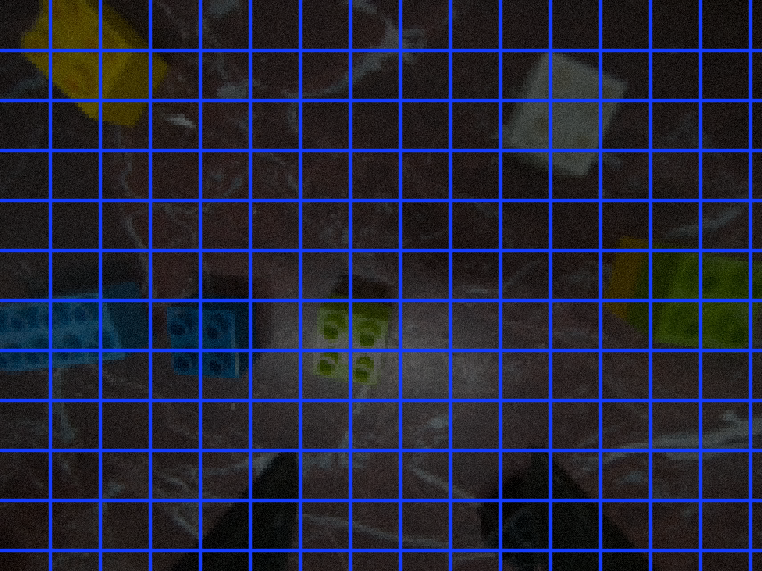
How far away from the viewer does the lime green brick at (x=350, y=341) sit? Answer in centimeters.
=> 14.7 cm
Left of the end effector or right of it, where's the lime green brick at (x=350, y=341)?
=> Left
